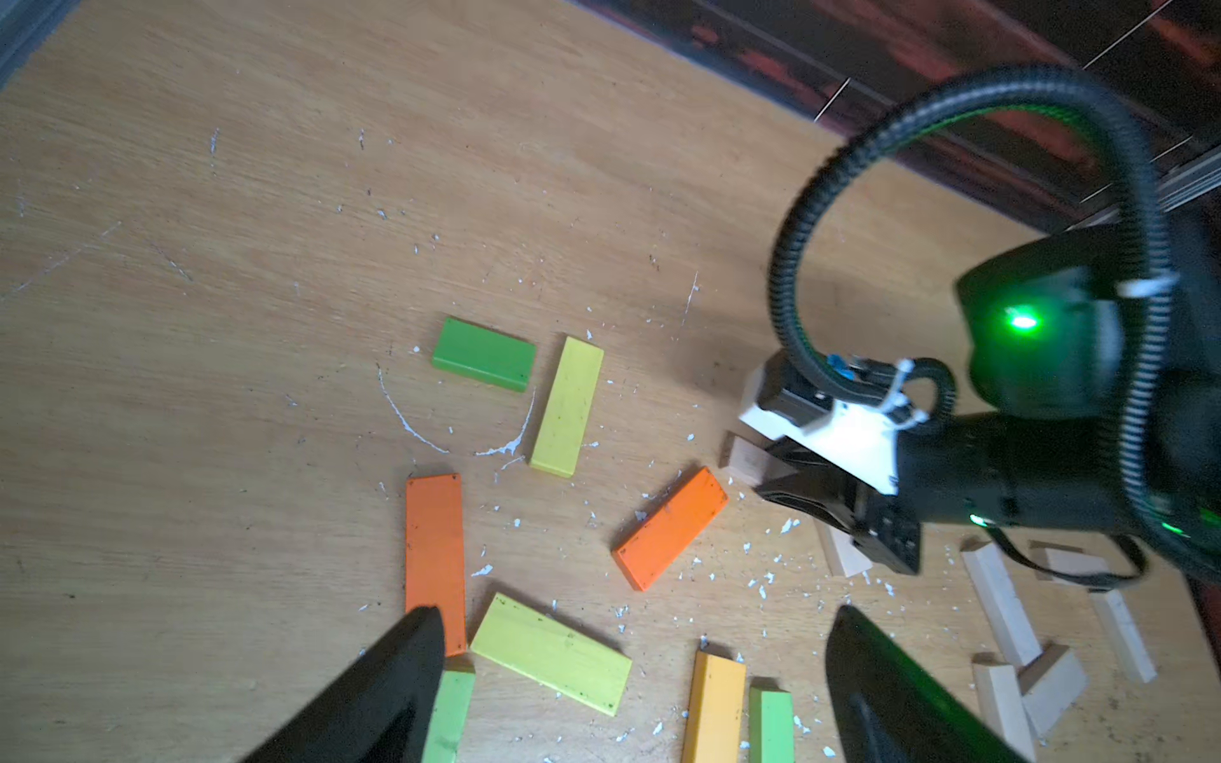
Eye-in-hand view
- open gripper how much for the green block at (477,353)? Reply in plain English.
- I'd put it at 31mm.
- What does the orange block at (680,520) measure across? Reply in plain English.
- I'd estimate 30mm.
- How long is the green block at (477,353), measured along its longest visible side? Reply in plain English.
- It's 60mm long.
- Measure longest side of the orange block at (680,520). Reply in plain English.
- Estimated 87mm.
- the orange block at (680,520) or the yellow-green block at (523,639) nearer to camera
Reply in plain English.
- The yellow-green block, I think.
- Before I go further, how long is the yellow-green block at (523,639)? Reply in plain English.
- Probably 87mm.
